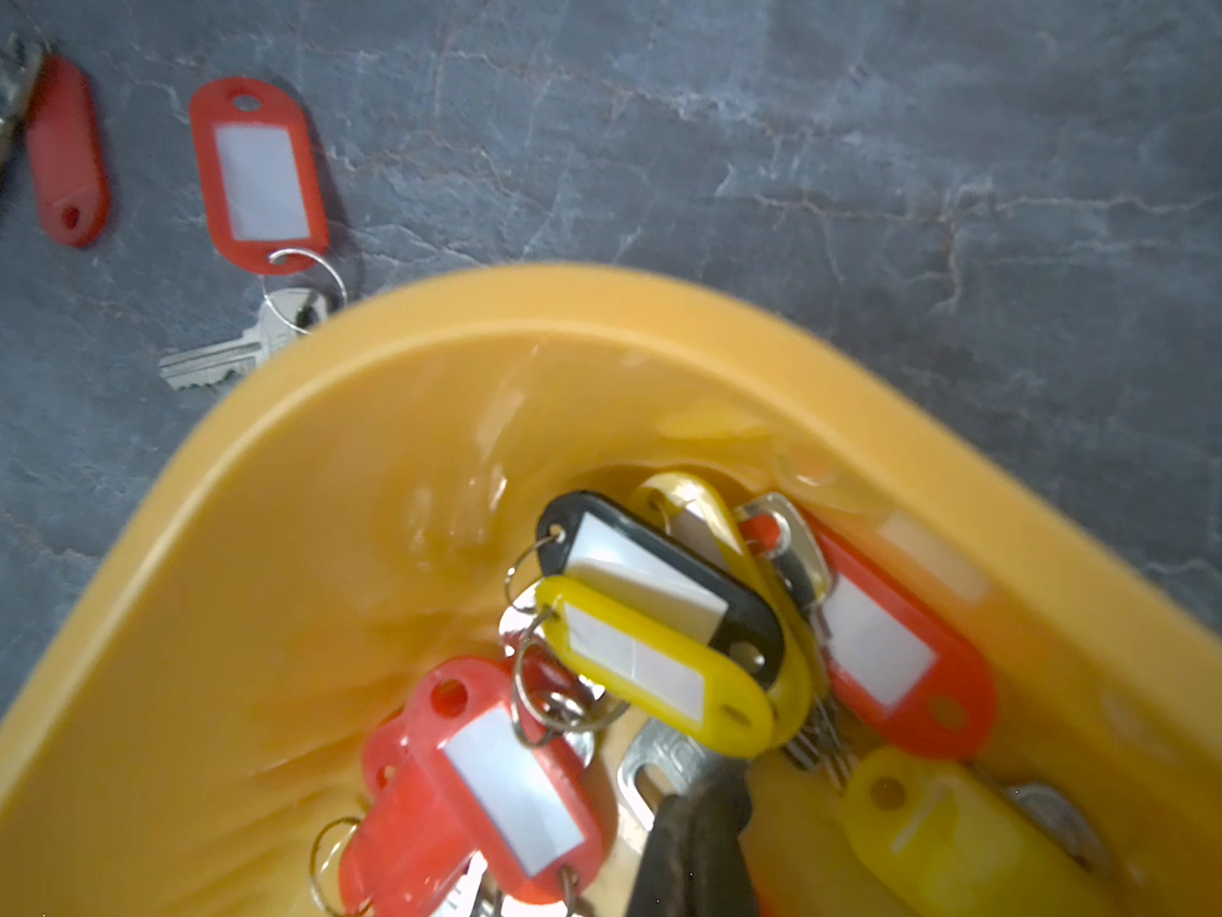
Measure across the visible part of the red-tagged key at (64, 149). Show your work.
Real size ≈ 5.2 cm
Opposite edges: (47, 55), (82, 246)
Size in pixels = √((82 − 47)² + (246 − 55)²) = 194 px
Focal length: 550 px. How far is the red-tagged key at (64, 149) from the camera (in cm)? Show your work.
Distance from the camera = focal length × real size / size in pixels = 550 × 5.2 / 194 = 14.7 cm
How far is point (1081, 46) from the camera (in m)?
0.098
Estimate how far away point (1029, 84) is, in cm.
10.0
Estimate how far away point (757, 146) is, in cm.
11.0
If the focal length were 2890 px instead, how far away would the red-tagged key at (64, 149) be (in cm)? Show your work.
Distance from the camera = focal length × real size / size in pixels = 2890 × 5.2 / 194 = 77.5 cm
